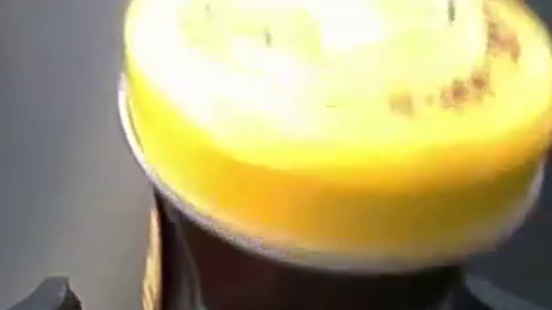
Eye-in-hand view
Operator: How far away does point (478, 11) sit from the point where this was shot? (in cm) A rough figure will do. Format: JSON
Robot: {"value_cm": 7}
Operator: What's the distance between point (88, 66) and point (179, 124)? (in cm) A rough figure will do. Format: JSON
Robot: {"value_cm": 18}
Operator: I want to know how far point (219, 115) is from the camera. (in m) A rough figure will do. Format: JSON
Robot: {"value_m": 0.05}
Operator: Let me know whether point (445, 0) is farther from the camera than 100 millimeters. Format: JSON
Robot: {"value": false}
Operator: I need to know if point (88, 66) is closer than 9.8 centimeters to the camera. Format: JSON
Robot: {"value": false}
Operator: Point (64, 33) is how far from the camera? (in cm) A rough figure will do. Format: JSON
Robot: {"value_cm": 23}
